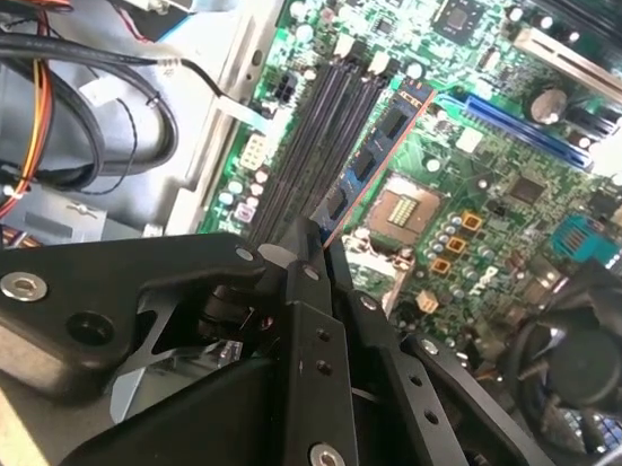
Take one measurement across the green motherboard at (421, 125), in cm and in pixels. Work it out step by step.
Real span ≈ 23.4 cm
Endpoints: (265, 67), (612, 197)
Span in pixels = √((612 - 265)² + (197 - 67)²) = 371 px
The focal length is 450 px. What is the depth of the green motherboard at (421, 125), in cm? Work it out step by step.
Distance = focal length × real span / span in pixels = 450 × 23.4 / 371 = 28.4 cm
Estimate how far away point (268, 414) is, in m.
0.076
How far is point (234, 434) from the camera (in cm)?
6.9
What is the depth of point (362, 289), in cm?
32.8
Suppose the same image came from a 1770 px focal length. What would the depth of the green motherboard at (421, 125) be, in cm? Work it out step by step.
Distance = focal length × real span / span in pixels = 1770 × 23.4 / 371 = 111.6 cm
